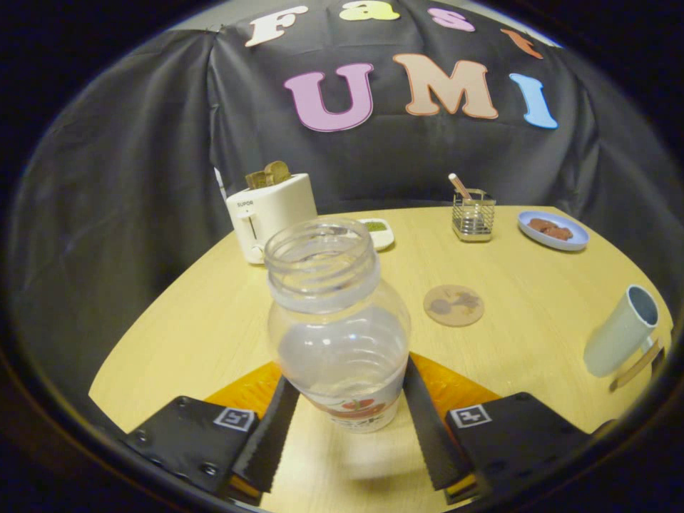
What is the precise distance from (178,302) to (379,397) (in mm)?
392

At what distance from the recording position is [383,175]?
68.1 cm

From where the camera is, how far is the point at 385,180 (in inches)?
27.16

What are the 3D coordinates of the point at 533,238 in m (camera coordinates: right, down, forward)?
(0.378, -0.046, 0.348)

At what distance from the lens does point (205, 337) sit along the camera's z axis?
0.256 meters

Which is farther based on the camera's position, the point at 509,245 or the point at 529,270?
the point at 509,245

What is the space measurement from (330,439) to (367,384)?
0.408ft

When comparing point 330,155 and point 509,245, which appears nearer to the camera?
point 509,245

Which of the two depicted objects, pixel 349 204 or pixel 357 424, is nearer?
pixel 357 424

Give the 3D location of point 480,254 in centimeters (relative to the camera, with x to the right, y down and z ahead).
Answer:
(22.7, -0.6, 33.7)

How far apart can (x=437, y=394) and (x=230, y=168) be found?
874 mm

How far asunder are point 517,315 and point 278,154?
2.587 ft

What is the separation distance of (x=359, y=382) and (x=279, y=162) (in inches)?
18.61

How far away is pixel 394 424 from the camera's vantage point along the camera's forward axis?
140 mm

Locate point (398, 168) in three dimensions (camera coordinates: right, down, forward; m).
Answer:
(0.169, -0.315, 0.659)

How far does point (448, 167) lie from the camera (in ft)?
2.041

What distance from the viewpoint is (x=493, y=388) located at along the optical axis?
145mm

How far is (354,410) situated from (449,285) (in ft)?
0.773

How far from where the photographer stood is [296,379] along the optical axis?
0.277 feet

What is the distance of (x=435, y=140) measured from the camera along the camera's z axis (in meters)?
0.584

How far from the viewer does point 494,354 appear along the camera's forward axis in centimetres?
17.7

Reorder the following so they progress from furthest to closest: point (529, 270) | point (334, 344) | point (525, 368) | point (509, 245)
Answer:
point (509, 245) > point (529, 270) > point (525, 368) > point (334, 344)

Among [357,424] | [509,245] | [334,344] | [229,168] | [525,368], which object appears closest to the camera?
[334,344]
